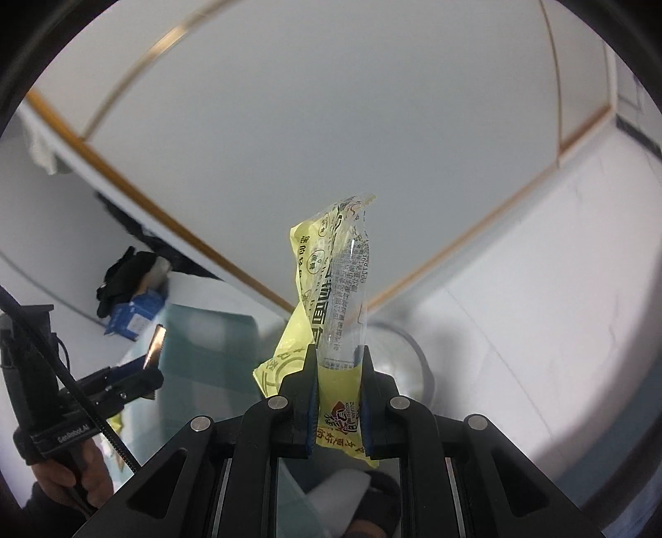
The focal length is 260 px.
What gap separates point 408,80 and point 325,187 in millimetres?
186

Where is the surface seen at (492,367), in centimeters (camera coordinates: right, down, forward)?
(31.3, 16.4, 43.1)

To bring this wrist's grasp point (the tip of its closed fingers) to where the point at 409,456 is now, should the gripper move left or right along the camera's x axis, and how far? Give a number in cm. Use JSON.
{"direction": "right", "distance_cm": 1.8}

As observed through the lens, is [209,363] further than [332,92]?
Yes

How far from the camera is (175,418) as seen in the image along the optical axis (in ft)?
0.905

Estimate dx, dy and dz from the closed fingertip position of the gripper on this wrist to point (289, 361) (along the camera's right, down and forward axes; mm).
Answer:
(-30, 9, 20)

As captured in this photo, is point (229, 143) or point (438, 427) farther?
point (229, 143)

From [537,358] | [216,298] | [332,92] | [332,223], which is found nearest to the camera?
[332,223]

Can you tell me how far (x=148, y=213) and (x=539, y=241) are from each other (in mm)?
774

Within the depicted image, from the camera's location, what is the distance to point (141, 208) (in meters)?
0.226

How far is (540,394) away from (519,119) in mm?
537

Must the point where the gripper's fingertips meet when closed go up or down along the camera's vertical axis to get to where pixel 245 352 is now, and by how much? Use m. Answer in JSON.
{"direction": "down", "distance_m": 0.095}

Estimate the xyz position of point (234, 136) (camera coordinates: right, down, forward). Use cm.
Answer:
(-11.2, -16.2, 22.5)

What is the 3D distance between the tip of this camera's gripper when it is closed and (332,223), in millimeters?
71

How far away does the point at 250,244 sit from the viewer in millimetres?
331

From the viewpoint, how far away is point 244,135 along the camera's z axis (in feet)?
0.748

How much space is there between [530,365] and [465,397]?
6.04 inches

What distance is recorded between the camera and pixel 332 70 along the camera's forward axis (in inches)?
8.12

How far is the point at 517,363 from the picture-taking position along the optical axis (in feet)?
1.329

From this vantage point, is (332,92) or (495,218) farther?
(495,218)

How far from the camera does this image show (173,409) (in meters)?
0.282

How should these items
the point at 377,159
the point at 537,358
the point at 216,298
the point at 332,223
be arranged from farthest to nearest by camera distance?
the point at 216,298, the point at 537,358, the point at 377,159, the point at 332,223

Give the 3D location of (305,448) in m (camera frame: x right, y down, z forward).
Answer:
(-0.010, 0.048, 0.065)

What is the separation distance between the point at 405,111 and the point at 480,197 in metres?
0.268

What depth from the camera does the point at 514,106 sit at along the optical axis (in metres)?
0.297

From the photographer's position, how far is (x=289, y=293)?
0.425 meters

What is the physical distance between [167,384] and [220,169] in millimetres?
309
